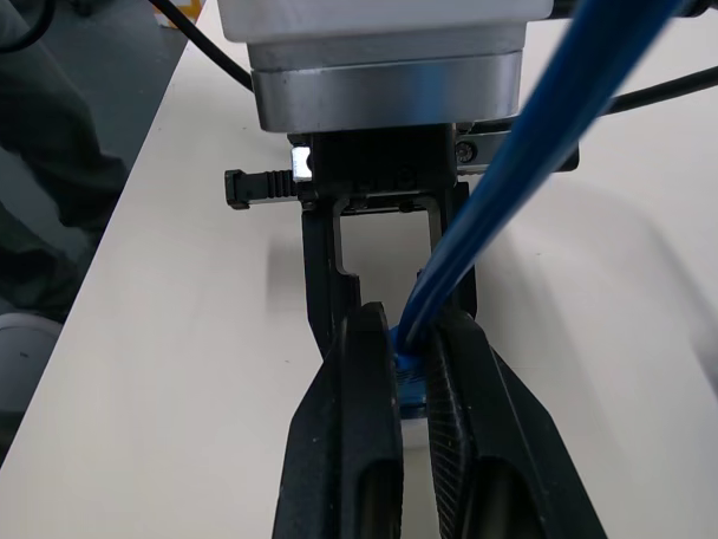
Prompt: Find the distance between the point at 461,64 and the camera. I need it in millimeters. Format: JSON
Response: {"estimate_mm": 77}

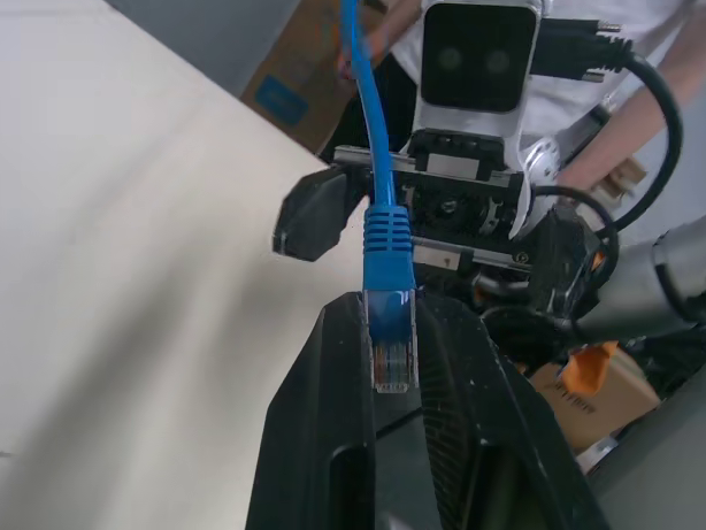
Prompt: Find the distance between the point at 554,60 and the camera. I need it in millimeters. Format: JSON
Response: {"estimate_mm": 175}

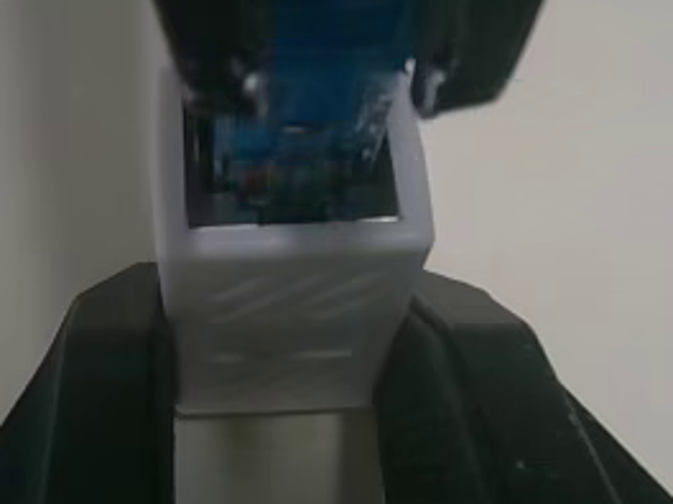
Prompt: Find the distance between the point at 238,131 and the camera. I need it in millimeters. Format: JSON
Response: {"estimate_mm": 70}

